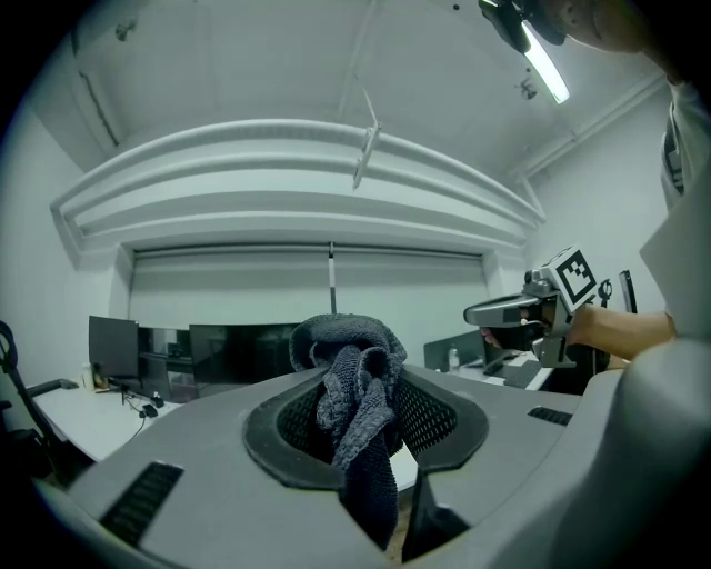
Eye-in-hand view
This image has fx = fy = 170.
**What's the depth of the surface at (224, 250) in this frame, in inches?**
Approximately 41.2 inches

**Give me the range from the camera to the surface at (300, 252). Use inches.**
Approximately 48.3 inches

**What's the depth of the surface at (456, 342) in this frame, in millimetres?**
Approximately 1102 millimetres

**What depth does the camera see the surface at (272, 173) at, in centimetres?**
Approximately 93.1 centimetres

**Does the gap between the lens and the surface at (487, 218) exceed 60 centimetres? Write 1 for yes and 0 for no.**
1

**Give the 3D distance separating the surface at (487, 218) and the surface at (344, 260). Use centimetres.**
Approximately 155.1 centimetres

